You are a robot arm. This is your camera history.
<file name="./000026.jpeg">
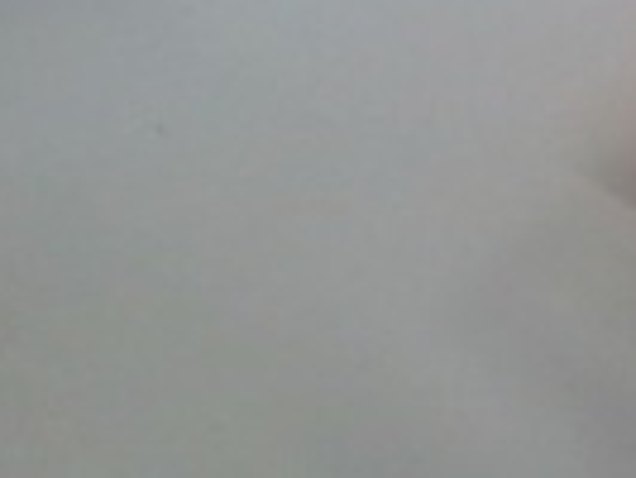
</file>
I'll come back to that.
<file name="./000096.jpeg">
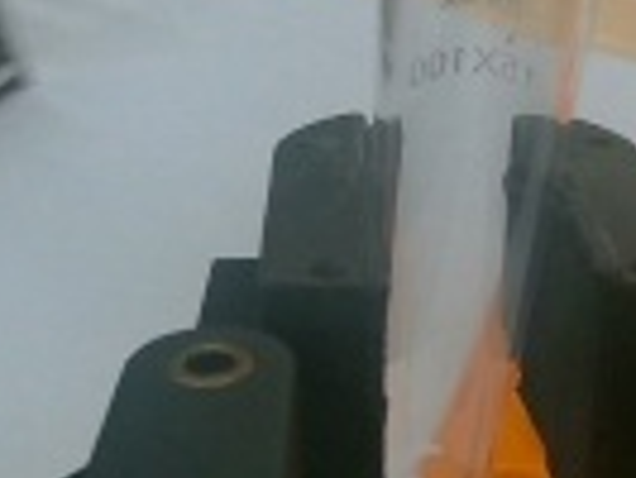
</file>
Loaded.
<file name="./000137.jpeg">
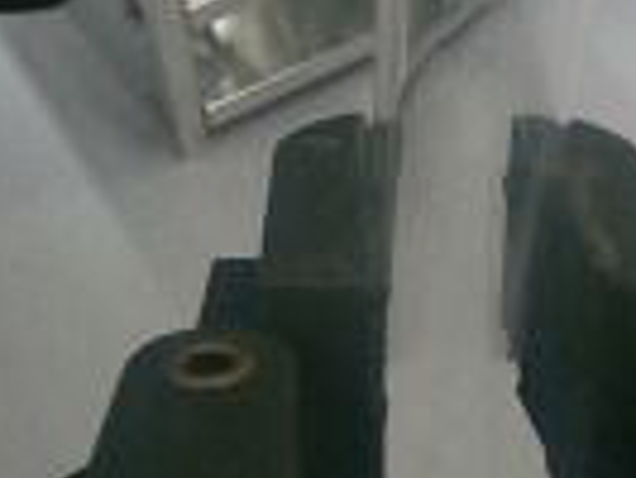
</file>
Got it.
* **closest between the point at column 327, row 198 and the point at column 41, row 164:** the point at column 327, row 198
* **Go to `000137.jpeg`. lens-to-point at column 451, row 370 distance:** 93 mm
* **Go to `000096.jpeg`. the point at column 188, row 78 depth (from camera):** 377 mm
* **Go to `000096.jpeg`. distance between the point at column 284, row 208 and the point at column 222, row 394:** 22 mm
